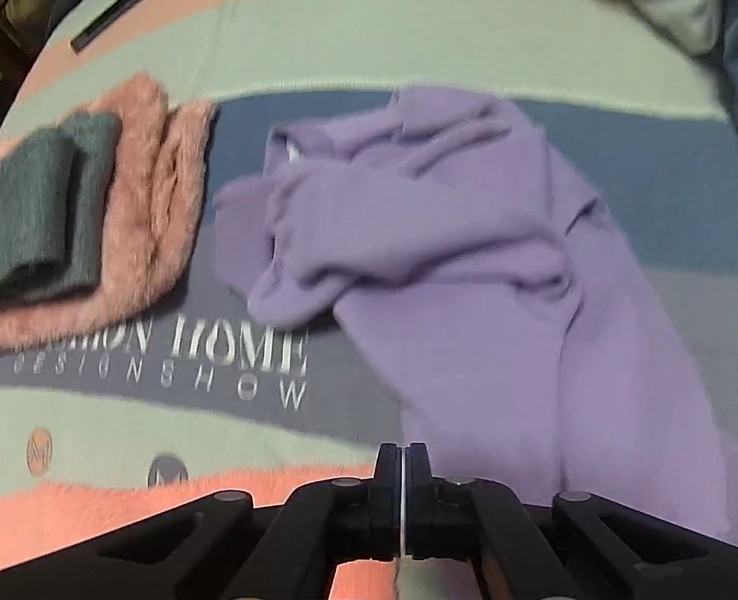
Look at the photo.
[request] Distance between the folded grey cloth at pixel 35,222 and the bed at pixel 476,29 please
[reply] about 39.6 cm
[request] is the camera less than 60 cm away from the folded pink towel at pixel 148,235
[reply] yes
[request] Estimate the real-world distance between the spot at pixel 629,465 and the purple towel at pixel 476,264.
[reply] about 12.9 cm
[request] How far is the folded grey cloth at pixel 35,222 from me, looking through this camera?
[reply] about 32.2 cm
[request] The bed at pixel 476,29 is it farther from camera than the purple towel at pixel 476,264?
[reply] yes
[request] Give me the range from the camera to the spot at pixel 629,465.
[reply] about 21.6 cm
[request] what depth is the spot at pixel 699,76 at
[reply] about 34.8 cm
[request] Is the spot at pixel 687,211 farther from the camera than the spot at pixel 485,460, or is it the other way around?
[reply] the spot at pixel 687,211
